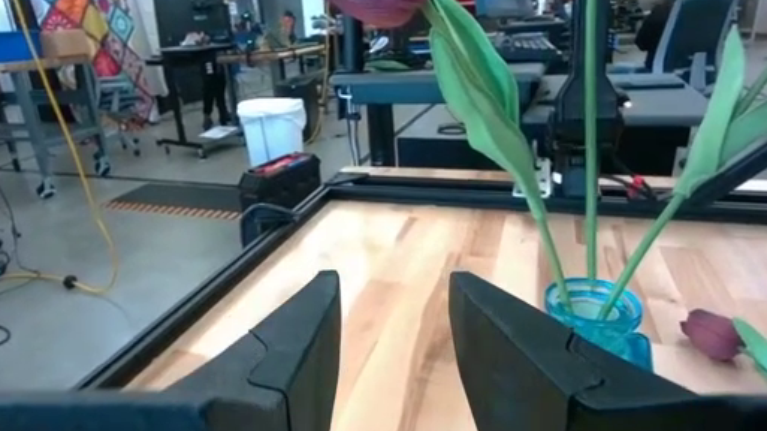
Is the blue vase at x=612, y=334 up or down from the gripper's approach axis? The gripper should go down.
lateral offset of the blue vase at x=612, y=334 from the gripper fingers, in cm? It's 11.4 cm to the right.
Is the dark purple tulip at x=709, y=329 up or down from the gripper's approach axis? The gripper should go down.
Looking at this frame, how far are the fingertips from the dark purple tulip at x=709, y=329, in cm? The gap is 39.1 cm.
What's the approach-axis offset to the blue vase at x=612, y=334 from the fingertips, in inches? Approx. 3.9 in.
